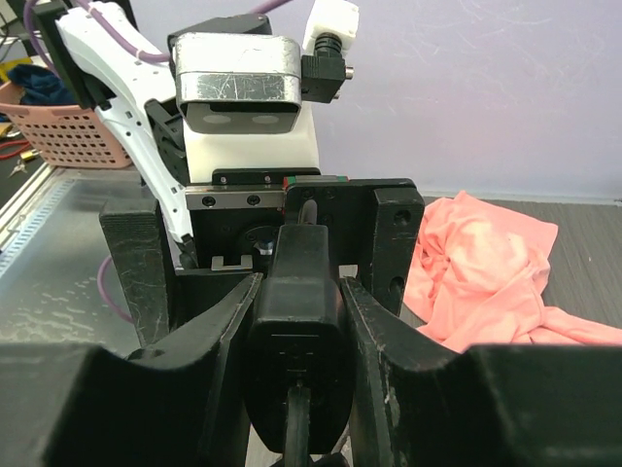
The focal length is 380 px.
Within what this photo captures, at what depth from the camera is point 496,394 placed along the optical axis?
0.035 m

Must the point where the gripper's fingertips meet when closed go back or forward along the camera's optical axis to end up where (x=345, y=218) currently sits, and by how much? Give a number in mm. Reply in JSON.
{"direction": "forward", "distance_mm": 22}

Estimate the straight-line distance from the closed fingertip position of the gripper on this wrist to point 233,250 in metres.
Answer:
0.058

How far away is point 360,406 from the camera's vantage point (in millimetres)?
96

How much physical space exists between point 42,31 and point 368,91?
1.588ft

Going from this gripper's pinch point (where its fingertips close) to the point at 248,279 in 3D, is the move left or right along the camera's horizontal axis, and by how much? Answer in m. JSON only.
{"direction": "left", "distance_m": 0.018}

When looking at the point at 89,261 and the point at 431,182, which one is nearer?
the point at 89,261

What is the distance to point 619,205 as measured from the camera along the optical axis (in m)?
0.684

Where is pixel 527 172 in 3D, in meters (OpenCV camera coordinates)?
(0.438, -0.129, 0.748)

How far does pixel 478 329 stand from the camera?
51.3 cm

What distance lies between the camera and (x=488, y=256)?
21.12 inches

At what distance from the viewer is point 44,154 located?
2.865 feet

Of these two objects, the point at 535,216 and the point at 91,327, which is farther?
the point at 535,216

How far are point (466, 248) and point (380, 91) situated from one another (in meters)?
0.314

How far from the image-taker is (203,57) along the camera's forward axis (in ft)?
0.384

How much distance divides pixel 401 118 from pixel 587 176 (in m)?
0.385

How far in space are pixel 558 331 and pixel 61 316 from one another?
0.755m

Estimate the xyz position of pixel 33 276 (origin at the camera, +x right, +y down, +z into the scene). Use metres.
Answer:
(-0.496, 0.071, 0.688)

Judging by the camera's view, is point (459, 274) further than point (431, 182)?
No

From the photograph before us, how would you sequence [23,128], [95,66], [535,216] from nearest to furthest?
[95,66] → [535,216] → [23,128]

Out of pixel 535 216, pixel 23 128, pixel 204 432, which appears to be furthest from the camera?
pixel 23 128

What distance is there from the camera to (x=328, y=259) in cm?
11.8

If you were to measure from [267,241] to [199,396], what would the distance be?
0.130 metres

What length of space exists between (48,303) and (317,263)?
2.299ft

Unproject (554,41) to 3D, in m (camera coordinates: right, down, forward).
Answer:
(0.376, -0.297, 0.571)

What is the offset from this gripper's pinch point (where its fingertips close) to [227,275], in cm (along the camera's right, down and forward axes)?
(-3.5, 0.0, 3.3)

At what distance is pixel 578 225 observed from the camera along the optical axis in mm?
662
